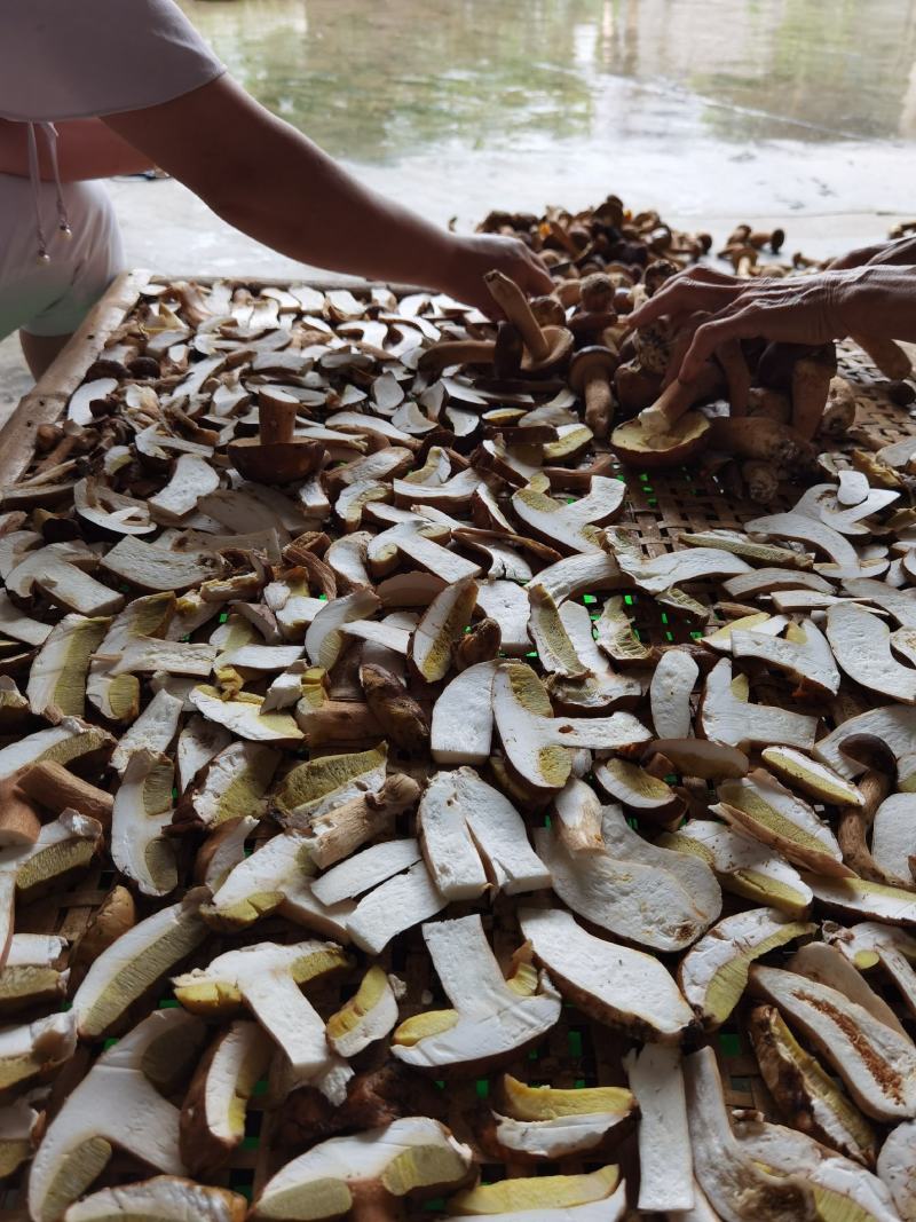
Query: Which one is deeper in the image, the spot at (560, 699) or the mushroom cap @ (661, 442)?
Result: mushroom cap @ (661, 442)
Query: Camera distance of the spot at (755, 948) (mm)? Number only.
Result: 637
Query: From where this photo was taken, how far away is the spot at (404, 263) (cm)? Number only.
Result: 107
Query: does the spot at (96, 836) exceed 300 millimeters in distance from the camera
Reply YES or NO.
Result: YES.
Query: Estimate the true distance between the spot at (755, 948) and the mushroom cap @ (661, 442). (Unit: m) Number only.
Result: 0.44
